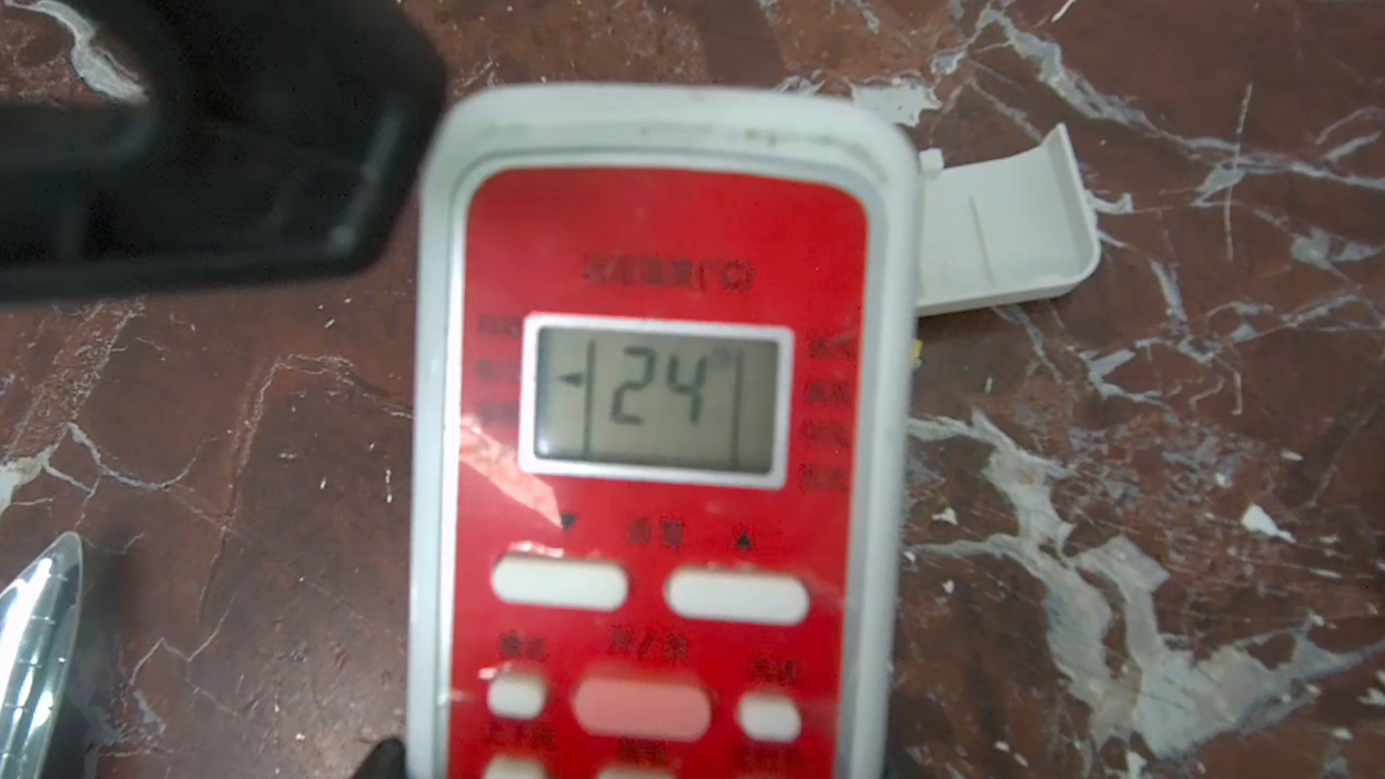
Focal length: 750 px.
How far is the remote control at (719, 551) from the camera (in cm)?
8.0
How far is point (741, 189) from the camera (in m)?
0.08
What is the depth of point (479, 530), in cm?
8.0
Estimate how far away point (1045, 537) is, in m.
0.16
